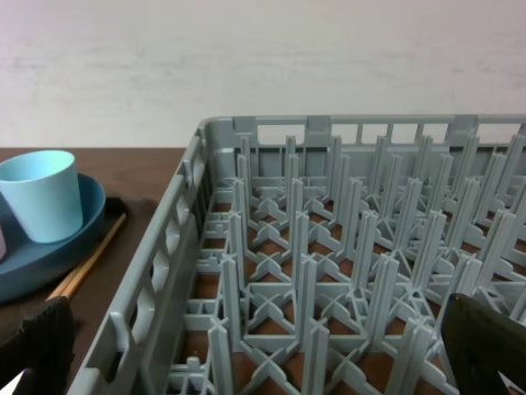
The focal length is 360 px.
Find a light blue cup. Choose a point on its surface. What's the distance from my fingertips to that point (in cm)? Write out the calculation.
Where the fingertips would meet: pixel (261, 326), depth ~ 9.5 cm
Light blue cup: pixel (39, 206), depth ~ 34.8 cm
Ahead = object depth - fingertip depth = 34.8 - 9.5 = 25.3 cm
Right of the fingertips ~ -21.8 cm
Down from the fingertips ~ -2.4 cm
Total distance = sqrt(ahead**2 + right**2 + down**2) = sqrt(25.3**2 + (-21.8)**2 + (-2.4)**2) = 33.5 cm
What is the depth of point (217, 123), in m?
0.439
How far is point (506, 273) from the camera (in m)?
0.332
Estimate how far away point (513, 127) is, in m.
0.483
